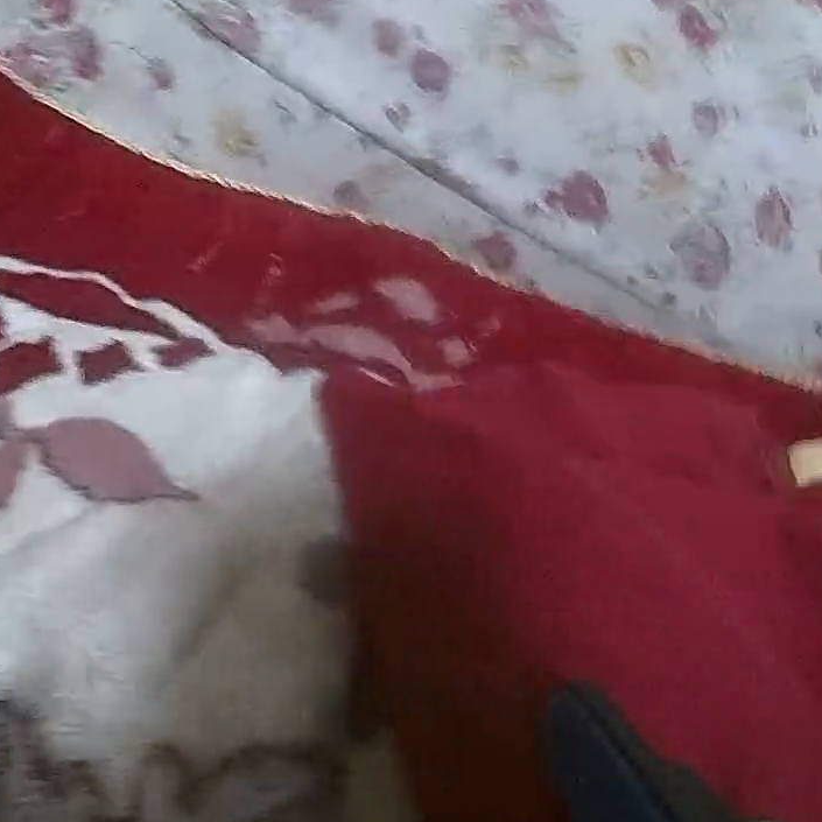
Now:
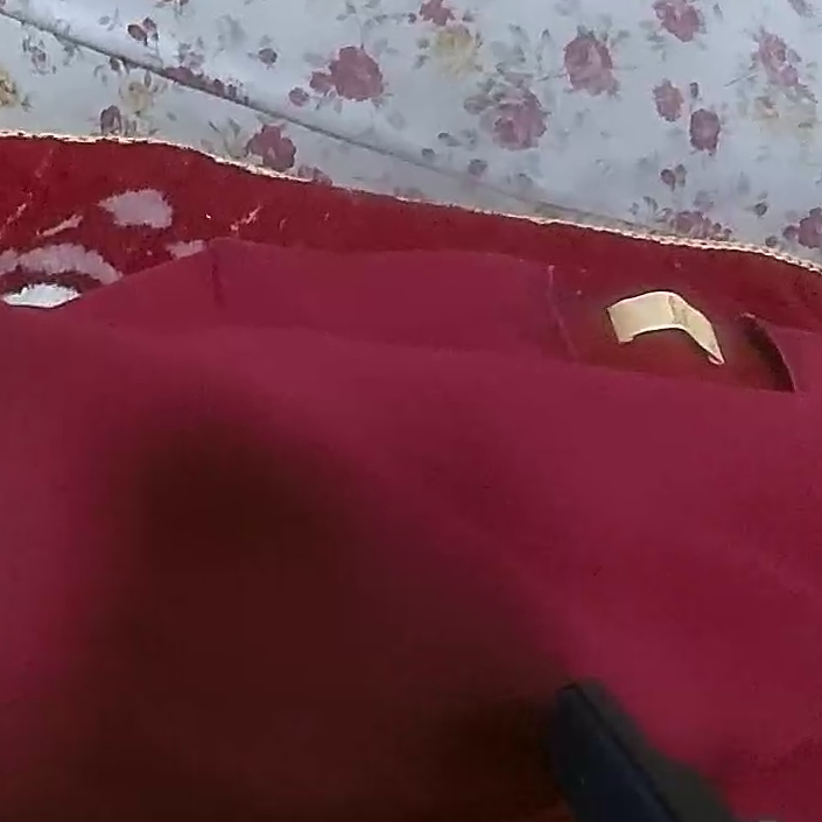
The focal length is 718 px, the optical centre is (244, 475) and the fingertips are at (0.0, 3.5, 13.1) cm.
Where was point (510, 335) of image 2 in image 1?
[734, 473]
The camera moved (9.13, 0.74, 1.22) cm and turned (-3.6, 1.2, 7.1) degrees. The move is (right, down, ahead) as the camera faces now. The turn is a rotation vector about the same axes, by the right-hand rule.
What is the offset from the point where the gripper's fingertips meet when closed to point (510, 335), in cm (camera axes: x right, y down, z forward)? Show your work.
In image 1: (734, 473)
Lens distortion: too large to triangulate
Depth by eye: about 19.9 cm
Right of the camera: about 7.9 cm
Down from the camera: about -4.2 cm
From the fingertips = (right, down, depth) - fingertips = (7.9, -4.2, 19.9) - (0.0, 3.5, 13.1) = (7.9, -7.7, 6.8) cm
Between the fingers? no
